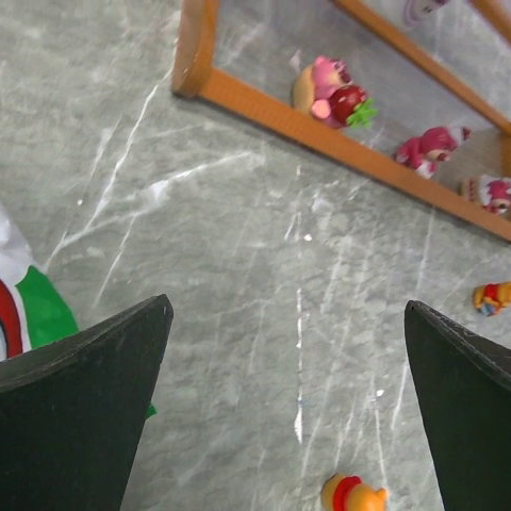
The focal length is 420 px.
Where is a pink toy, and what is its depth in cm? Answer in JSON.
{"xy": [421, 153], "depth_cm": 41.1}
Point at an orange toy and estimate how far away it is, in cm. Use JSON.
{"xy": [344, 492], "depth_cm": 27.7}
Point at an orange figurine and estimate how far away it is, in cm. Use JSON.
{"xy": [493, 297], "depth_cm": 45.4}
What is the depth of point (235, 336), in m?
0.275
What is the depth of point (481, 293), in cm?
46.6
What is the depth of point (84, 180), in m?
0.235
